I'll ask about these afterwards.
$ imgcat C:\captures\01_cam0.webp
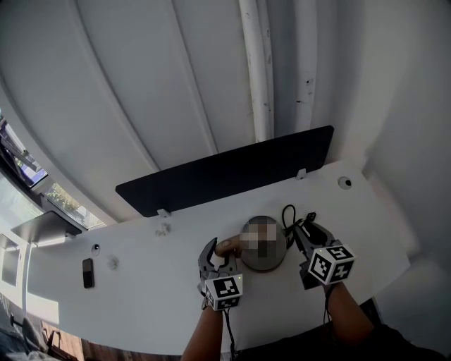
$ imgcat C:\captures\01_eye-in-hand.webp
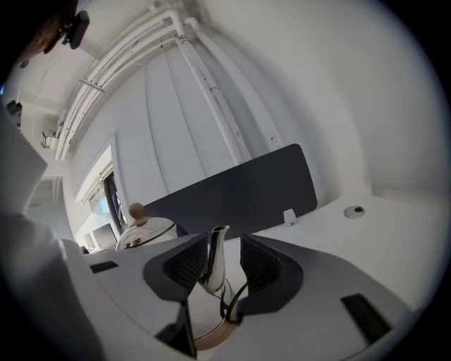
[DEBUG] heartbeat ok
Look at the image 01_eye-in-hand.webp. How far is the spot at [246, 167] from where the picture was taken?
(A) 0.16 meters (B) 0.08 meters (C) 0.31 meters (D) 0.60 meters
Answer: C
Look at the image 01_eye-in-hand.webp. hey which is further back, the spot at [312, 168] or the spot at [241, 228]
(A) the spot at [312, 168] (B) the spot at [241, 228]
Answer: A
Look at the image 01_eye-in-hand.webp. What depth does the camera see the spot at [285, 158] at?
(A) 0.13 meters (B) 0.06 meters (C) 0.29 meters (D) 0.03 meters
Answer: C
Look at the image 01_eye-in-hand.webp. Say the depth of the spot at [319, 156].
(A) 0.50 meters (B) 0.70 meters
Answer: A
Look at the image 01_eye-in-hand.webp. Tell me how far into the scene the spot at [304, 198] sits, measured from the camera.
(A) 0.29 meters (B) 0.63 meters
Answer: A
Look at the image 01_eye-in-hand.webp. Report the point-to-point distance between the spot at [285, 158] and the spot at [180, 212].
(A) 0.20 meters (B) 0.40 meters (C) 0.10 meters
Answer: B
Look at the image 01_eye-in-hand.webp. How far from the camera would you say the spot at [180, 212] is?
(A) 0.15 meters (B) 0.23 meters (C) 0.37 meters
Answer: C
